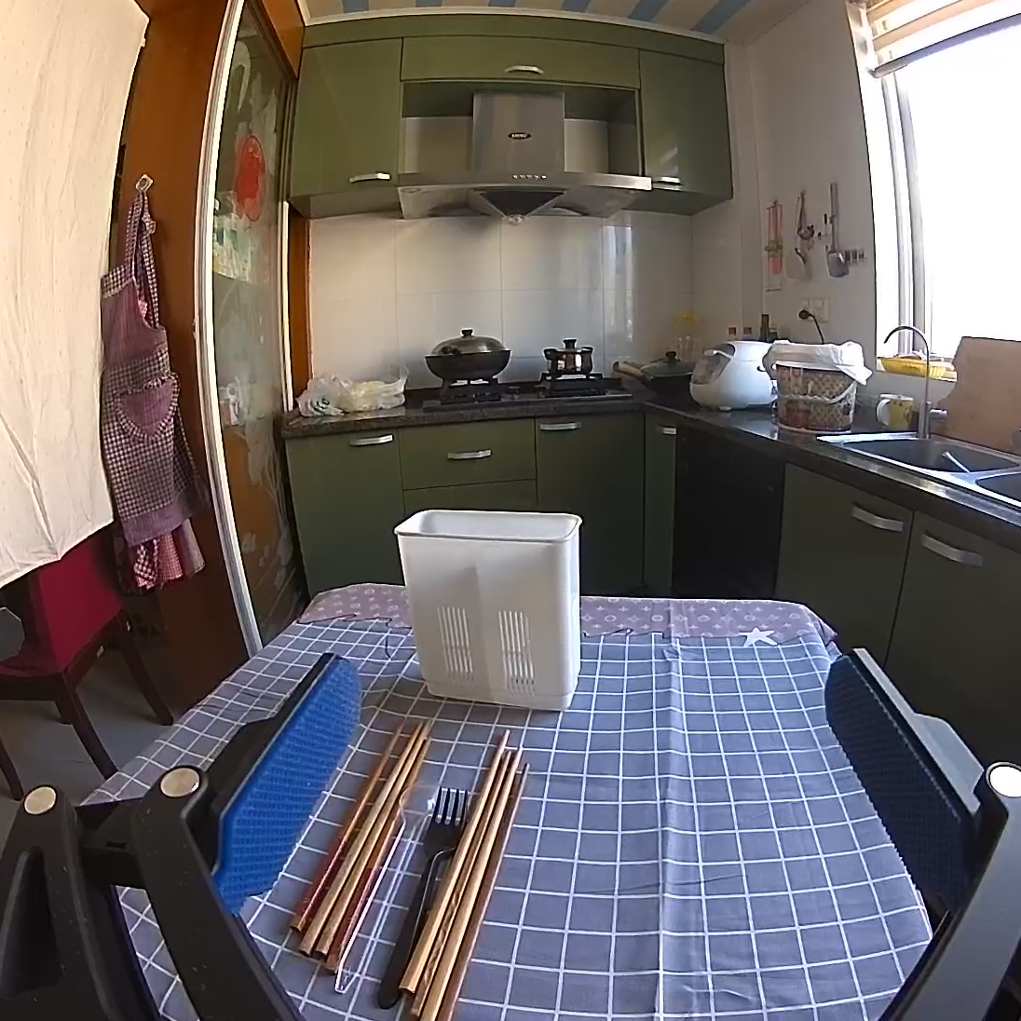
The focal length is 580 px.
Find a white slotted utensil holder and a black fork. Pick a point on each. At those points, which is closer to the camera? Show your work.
White slotted utensil holder: at (494, 606), depth ≈ 44.3 cm
Black fork: at (435, 853), depth ≈ 30.8 cm
Comparison: 30.8 < 44.3
Closer to the camera: black fork
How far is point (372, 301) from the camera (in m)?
2.20
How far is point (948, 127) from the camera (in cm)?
121.2
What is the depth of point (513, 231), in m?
2.28
